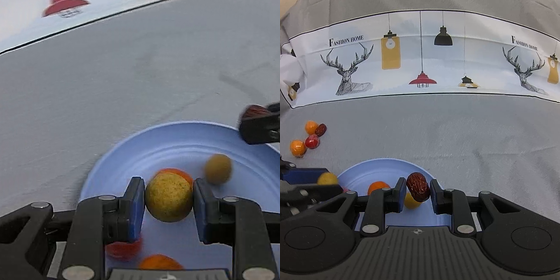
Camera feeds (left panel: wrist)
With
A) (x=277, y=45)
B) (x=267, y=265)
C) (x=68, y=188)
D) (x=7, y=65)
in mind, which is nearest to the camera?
(x=267, y=265)

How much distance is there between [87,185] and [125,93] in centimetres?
13.6

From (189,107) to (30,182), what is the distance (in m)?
0.183

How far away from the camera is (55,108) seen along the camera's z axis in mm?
319

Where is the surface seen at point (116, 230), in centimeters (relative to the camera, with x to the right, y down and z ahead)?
(-0.8, 3.0, 9.9)

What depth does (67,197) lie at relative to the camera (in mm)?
256

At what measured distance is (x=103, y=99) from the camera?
0.332 meters

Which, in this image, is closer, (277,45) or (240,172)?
(240,172)

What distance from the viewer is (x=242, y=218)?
0.092 m

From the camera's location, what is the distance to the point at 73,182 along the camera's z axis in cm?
26.6

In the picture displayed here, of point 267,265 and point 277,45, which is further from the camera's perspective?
point 277,45

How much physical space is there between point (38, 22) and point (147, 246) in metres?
0.356

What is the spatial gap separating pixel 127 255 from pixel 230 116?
0.192 meters

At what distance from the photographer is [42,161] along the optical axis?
0.276 metres

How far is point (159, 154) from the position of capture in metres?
0.278

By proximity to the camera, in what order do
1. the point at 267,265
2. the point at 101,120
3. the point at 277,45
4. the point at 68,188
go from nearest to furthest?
1. the point at 267,265
2. the point at 68,188
3. the point at 101,120
4. the point at 277,45

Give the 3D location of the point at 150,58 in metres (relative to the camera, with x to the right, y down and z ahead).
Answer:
(0.012, -0.103, 0.380)

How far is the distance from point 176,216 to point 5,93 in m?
0.265

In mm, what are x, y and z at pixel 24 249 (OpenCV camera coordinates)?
(-30, 28, 72)

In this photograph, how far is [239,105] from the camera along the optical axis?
13.26 inches

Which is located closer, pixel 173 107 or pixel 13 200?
pixel 13 200

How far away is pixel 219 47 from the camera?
1.339ft

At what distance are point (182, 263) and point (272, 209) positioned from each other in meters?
0.096
